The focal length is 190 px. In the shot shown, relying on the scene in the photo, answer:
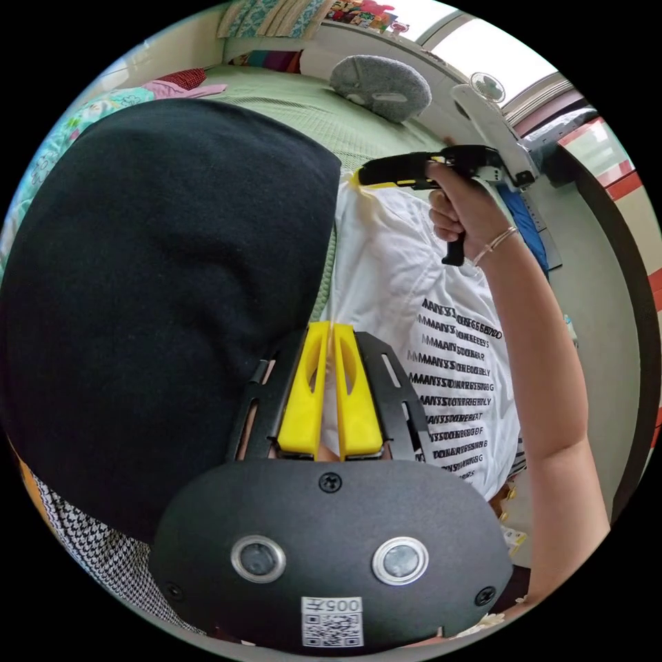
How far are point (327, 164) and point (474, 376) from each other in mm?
478

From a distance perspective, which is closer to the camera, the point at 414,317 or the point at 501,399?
the point at 414,317

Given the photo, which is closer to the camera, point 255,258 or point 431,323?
point 255,258

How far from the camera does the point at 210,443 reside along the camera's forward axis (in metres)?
0.103

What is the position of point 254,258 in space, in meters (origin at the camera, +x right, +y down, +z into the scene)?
(-0.063, -0.059, 0.137)

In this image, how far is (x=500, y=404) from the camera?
1.226ft

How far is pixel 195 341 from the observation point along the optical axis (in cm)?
10.7

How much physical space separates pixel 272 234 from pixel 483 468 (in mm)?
629

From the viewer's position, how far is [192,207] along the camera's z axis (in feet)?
0.334

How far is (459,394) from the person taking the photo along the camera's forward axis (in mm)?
340

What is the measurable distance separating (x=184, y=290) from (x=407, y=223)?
0.394 m

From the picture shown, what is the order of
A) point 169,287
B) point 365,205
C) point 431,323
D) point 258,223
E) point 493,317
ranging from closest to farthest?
point 169,287, point 258,223, point 365,205, point 431,323, point 493,317

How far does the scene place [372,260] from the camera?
0.283 metres

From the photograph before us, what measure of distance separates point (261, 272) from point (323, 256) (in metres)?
0.080

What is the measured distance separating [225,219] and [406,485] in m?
0.186

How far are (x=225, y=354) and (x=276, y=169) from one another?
0.582 ft

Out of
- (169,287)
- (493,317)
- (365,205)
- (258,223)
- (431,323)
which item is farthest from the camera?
(493,317)

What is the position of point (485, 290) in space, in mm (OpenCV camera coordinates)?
(413, -122, 429)

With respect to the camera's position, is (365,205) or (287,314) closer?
(287,314)

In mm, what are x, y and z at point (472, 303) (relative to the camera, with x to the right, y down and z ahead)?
(329, -76, 392)

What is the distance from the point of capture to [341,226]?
0.862 feet

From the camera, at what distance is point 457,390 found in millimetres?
339

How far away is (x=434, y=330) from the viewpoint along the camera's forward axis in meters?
0.338
